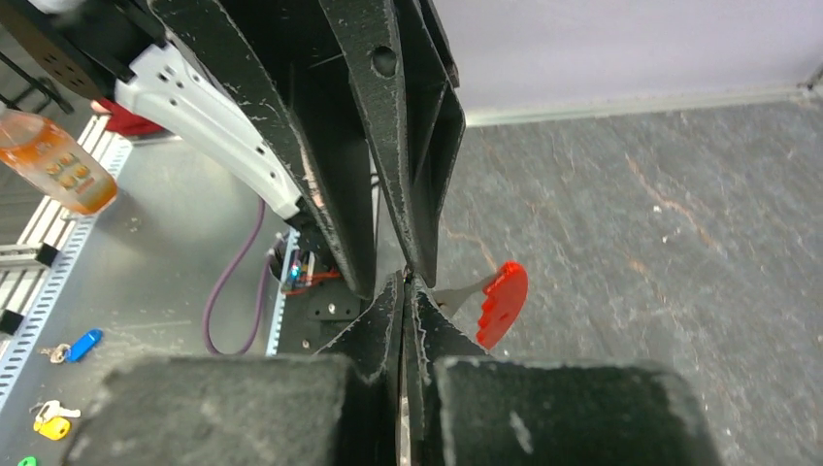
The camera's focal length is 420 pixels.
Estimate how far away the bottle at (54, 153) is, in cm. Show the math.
Real span ~ 8.6 cm
Edges: (31, 184), (69, 135)
Span in pixels = sqrt((69 - 31)**2 + (184 - 135)**2) = 62 px
Distance = focal length * real span / span in pixels = 420 * 8.6 / 62 = 58.3 cm
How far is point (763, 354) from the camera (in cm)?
44.7
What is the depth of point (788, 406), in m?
0.42
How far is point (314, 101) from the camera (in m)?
0.15
